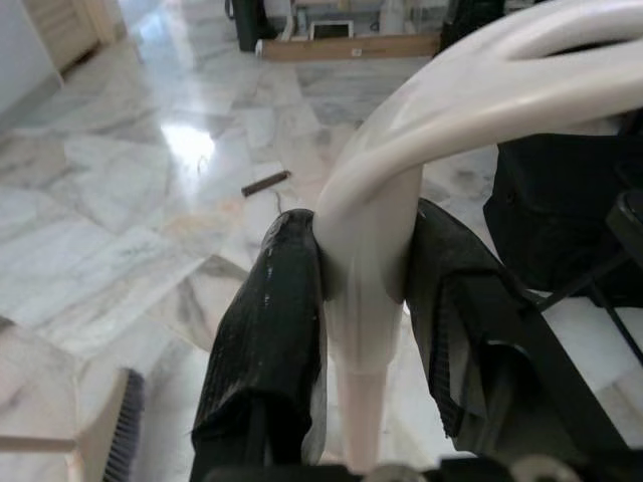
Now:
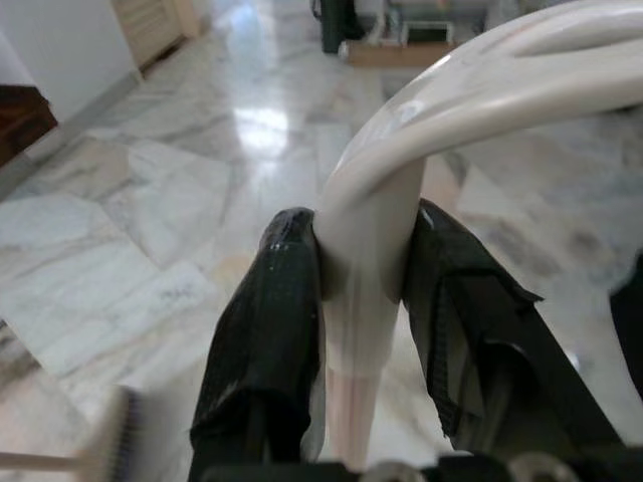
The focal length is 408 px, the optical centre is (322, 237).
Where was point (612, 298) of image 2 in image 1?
[484, 208]
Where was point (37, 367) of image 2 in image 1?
[10, 323]
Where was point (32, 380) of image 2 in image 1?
[8, 334]
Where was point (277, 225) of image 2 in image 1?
on the gripper
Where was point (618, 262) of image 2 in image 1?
[488, 186]
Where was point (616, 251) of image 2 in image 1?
[487, 179]
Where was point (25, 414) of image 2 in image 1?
[7, 360]
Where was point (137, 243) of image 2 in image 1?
[89, 217]
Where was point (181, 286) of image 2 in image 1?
[138, 245]
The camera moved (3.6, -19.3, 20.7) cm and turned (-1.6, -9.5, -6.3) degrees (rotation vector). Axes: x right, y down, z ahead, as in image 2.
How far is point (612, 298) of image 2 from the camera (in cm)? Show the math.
Match in image 1: (484, 208)
Lens distortion: small
Without the rotation = (484, 208) rotated by (1.6, 9.5, 6.3) degrees = (572, 217)
Parallax in y = 217 − 298 = -81 px
Pixels from centre = 217 − 237 = -20 px
Depth = (focal length × move down − pixels from centre × move ahead) ÷ parallax = (408 × (-19.3) − (-20) × 20.7) ÷ (-81) = (-7874.4 − (-414)) ÷ (-81) = -7460.4 ÷ (-81) = 92.1 cm
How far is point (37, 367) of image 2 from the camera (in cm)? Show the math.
Match in image 1: (10, 323)
Lens distortion: small
Without the rotation = (10, 323) rotated by (1.6, 9.5, 6.3) degrees = (101, 275)
Parallax in y = 275 − 367 = -92 px
Pixels from centre = 275 − 237 = 38 px
Depth = (focal length × move down − pixels from centre × move ahead) ÷ parallax = (408 × (-19.3) − 38 × 20.7) ÷ (-92) = (-7874.4 − 786.6) ÷ (-92) = -8661 ÷ (-92) = 94.1 cm
